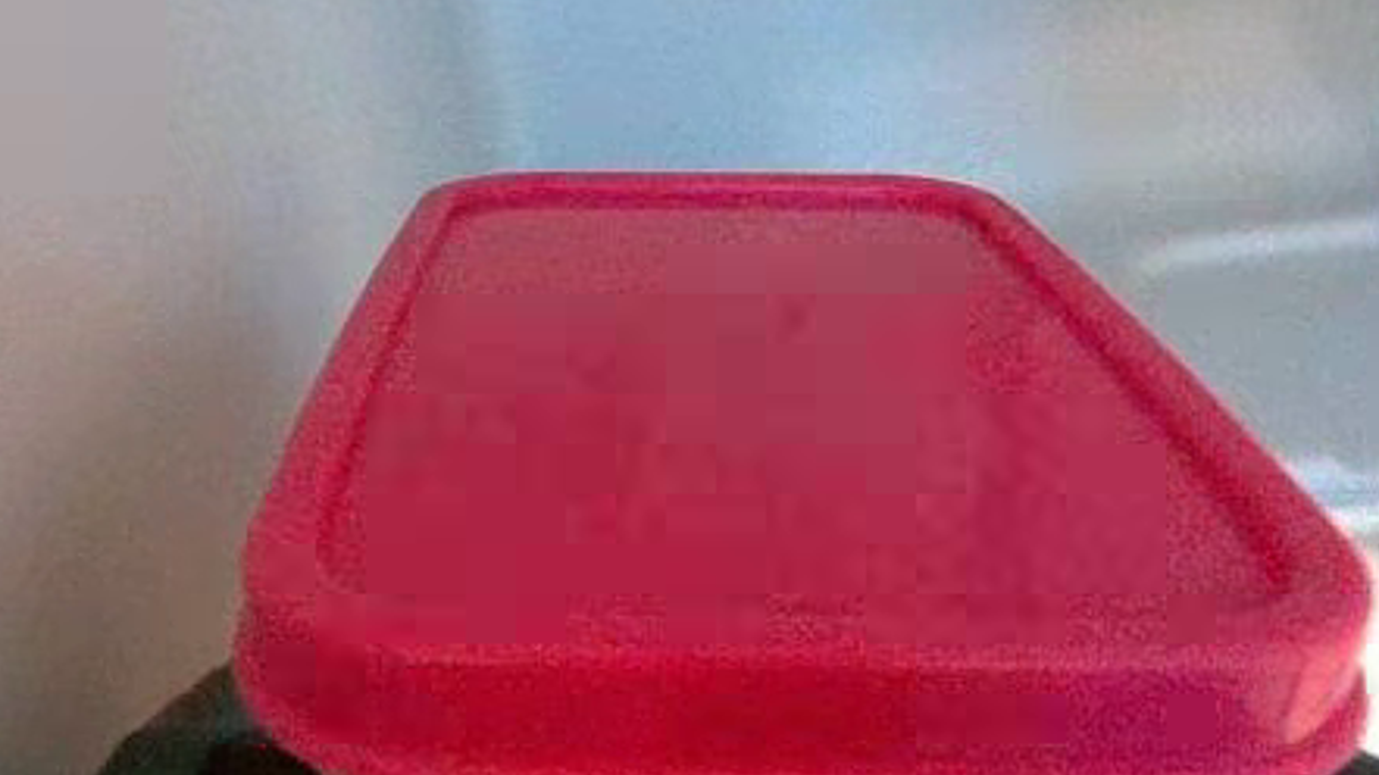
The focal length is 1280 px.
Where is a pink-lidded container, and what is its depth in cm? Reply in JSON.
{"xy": [792, 639], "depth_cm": 6.2}
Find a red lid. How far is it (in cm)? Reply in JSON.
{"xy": [702, 489], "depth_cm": 7.6}
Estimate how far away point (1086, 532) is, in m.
0.072
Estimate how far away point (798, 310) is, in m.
0.100
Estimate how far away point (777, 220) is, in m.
0.117
